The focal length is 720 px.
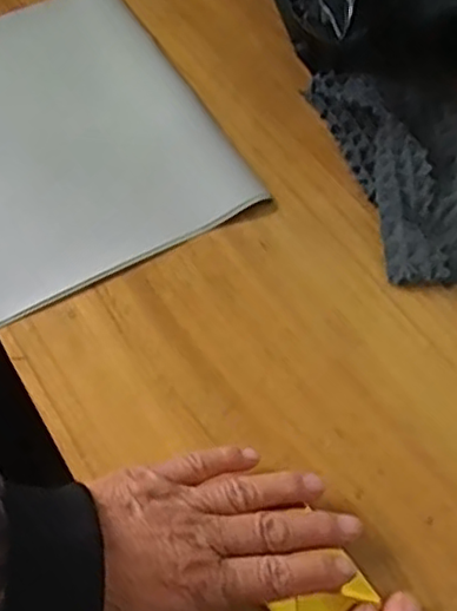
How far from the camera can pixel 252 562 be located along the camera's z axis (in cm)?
35.3

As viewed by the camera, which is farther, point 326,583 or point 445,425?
point 445,425

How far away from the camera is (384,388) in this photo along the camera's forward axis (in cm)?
42.9

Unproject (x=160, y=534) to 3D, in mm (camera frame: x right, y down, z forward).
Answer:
(-32, 105, 341)

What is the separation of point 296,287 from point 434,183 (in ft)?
0.38

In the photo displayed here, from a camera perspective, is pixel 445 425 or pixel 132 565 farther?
pixel 445 425

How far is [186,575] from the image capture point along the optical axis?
33.5cm

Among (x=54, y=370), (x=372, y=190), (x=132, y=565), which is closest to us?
(x=132, y=565)

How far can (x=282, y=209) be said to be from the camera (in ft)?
1.57

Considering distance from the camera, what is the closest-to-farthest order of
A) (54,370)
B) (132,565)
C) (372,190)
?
(132,565), (54,370), (372,190)

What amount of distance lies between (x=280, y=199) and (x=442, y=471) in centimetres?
18.9

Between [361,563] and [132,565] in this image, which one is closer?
[132,565]

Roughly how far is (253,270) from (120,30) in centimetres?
22.8

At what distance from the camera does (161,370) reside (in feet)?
1.38

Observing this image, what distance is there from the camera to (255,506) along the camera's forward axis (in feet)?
1.21

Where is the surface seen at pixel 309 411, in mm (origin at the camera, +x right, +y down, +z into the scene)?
(44, 58, 420)

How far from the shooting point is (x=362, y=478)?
16.00 inches

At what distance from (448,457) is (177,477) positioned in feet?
0.50

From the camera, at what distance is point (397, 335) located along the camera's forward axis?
0.45 m

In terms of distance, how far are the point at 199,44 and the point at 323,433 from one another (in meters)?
0.31

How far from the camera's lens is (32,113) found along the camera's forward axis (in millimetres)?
504

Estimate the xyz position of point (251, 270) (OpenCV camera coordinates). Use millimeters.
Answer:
(14, -23, 458)

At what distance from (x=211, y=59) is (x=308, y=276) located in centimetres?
20.0
